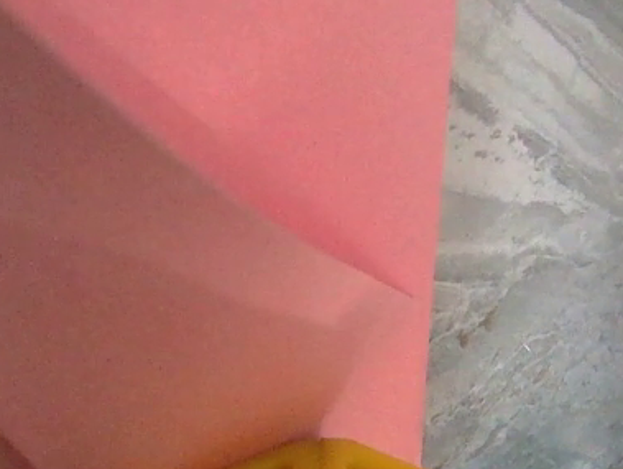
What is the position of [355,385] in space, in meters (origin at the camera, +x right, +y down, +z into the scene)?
(0.006, 0.021, 0.091)

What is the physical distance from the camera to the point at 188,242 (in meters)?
0.06

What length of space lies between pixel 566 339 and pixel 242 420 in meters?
0.10

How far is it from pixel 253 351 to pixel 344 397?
2.2cm

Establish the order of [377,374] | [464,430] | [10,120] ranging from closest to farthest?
[10,120], [377,374], [464,430]

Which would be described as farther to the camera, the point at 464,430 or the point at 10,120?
the point at 464,430

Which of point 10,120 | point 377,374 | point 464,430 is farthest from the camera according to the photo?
point 464,430

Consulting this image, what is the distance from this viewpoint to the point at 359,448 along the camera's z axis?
8.6 cm

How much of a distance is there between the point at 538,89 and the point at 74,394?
3.22 inches

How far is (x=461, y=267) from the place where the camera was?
105 millimetres

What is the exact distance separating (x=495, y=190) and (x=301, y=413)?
0.05m

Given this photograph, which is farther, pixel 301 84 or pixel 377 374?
pixel 377 374

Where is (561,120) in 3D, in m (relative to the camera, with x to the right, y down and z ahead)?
(0.043, -0.020, 0.112)

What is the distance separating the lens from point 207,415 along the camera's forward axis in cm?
7.3

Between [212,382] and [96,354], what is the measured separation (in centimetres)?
1.5

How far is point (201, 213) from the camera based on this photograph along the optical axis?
6.3 centimetres

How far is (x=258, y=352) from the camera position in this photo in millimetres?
74

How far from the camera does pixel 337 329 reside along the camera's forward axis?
83 mm

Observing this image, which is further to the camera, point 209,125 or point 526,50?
point 526,50

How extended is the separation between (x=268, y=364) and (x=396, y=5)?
0.144 feet

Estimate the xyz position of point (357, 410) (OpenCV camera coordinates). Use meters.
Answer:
(0.007, 0.025, 0.093)

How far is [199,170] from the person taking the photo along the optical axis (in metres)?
0.06

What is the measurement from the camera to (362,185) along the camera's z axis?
0.258 feet
